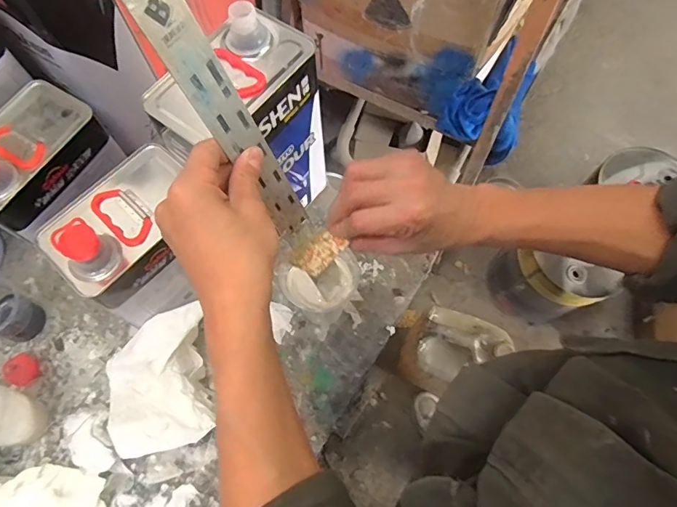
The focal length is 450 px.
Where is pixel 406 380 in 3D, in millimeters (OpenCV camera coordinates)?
(201, 381, 1372)

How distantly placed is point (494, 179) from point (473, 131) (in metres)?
0.713

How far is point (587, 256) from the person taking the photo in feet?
1.222

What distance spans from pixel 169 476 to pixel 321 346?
0.243m

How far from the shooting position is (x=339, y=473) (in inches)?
52.07

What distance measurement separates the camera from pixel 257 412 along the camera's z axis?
0.252m

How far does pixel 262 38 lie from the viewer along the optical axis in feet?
1.524

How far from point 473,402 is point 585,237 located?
0.182 metres

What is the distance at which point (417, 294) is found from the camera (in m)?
1.490

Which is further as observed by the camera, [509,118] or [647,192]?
[509,118]

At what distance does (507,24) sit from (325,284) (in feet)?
1.720

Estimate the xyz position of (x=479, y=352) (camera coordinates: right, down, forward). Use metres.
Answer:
(0.327, 0.231, 1.071)

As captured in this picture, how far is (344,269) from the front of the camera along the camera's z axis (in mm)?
537

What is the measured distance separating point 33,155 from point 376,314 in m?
0.463

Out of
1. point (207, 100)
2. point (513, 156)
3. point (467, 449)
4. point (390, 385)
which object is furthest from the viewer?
point (513, 156)

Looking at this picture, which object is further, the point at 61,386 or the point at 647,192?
the point at 61,386

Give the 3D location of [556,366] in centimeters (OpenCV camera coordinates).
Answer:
(19.8, 10.3, 42.2)

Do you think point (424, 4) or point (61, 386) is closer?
point (61, 386)

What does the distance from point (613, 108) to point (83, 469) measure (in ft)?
6.604

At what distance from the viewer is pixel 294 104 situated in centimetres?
48.5

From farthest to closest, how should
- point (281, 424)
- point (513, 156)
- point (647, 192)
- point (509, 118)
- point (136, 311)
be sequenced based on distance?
point (513, 156) → point (509, 118) → point (136, 311) → point (647, 192) → point (281, 424)

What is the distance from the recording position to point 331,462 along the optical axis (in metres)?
1.328

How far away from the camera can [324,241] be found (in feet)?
1.270
